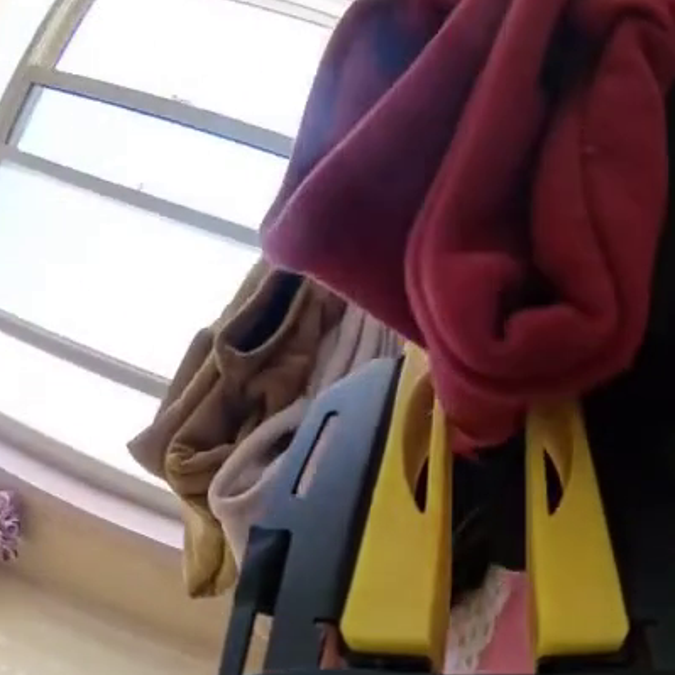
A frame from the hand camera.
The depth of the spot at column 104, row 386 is 144.2 cm.
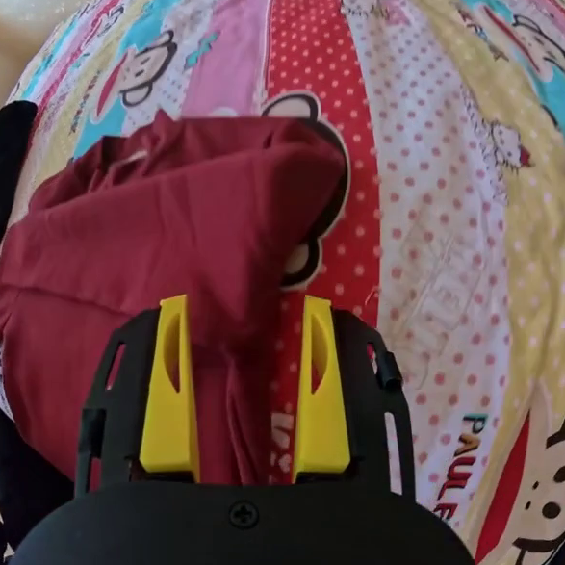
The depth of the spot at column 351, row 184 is 21.9 cm.
